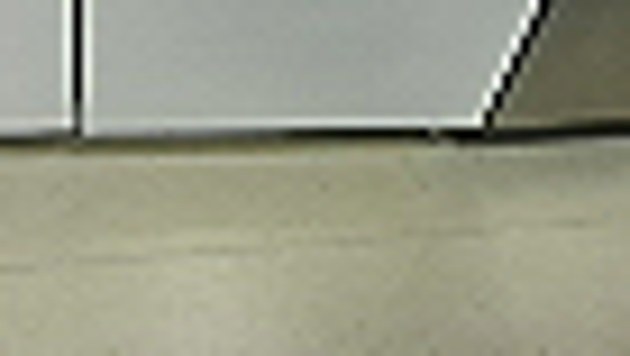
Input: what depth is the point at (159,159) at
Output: 105.9 centimeters
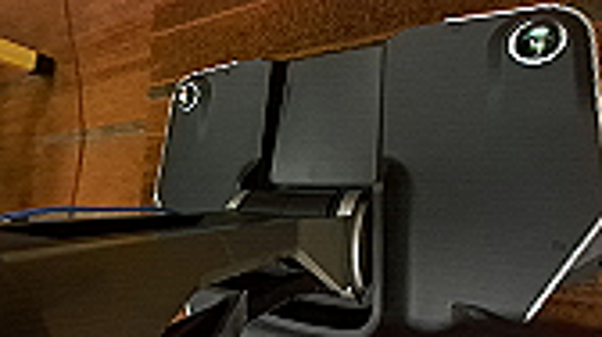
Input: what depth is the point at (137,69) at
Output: 110.0 centimeters
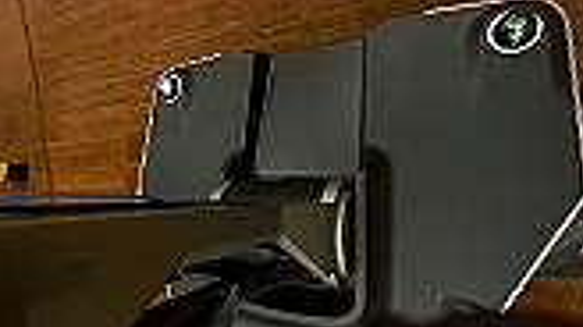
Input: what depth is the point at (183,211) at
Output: 18.2 centimeters
